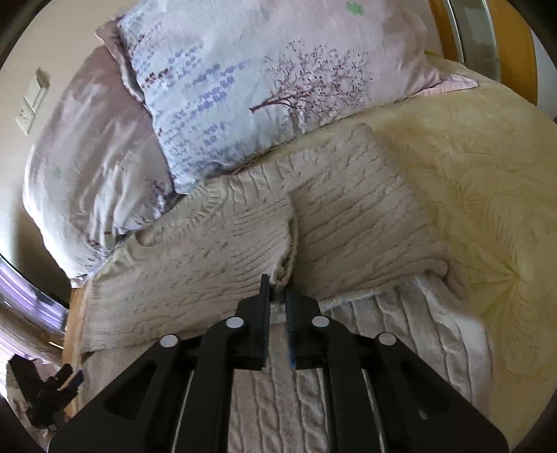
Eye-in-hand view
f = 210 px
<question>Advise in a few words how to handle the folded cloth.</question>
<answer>Pinch an edge gently, lift slowly</answer>
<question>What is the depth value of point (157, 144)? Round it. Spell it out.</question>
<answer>Eleven inches.</answer>
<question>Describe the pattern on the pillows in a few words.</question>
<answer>Printed branches and leaves</answer>
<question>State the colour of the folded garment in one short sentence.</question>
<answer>The folded garment is beige.</answer>
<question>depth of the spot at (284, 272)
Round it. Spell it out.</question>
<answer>Five inches.</answer>
